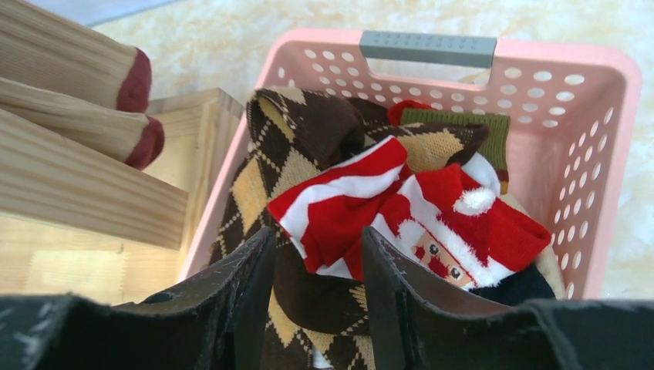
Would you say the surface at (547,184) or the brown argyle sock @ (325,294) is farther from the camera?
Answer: surface at (547,184)
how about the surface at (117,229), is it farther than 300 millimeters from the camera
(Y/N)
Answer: N
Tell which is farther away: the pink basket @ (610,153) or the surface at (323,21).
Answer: surface at (323,21)
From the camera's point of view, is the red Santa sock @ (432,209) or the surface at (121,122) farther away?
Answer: surface at (121,122)
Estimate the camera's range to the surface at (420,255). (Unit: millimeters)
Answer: 168
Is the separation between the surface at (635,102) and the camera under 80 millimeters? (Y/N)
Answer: N
